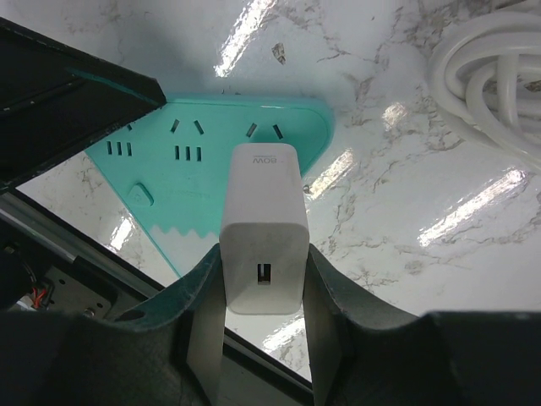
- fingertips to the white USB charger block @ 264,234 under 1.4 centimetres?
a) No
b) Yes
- a
